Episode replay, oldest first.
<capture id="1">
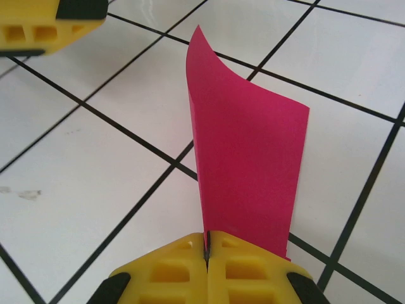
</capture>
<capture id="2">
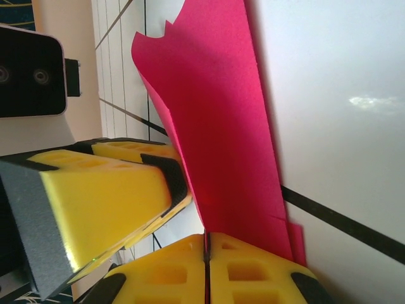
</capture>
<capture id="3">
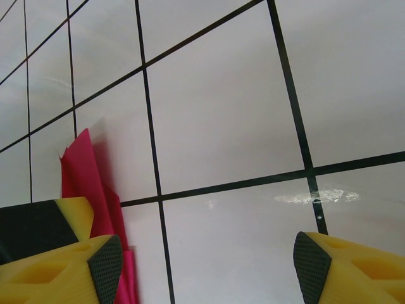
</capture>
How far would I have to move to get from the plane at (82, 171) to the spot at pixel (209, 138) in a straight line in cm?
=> 12.4 cm.
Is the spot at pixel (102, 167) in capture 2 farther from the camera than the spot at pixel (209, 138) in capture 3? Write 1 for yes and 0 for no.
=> 0
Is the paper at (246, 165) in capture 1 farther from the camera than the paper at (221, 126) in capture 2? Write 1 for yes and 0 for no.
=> 1
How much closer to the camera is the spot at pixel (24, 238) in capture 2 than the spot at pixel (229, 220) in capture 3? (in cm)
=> 4.6 cm.
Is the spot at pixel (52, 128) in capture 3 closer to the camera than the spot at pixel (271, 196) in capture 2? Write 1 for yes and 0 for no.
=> 0
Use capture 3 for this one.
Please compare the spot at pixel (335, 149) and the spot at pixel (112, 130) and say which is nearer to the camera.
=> The spot at pixel (335, 149).
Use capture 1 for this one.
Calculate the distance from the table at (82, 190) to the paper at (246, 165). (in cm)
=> 10.3 cm.
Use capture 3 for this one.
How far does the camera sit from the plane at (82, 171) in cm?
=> 21.3 cm.
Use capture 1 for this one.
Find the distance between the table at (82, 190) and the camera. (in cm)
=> 15.6 cm.
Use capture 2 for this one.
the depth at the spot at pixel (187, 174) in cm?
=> 10.0 cm.
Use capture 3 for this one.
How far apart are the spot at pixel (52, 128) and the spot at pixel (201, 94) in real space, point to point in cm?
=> 19.2 cm.
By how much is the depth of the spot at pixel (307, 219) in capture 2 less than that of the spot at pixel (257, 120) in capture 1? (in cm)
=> 9.5 cm.
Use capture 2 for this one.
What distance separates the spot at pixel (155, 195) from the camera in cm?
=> 8.8 cm.
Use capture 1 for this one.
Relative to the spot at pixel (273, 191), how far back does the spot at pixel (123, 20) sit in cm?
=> 11.6 cm.
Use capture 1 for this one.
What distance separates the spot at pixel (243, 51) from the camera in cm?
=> 20.7 cm.
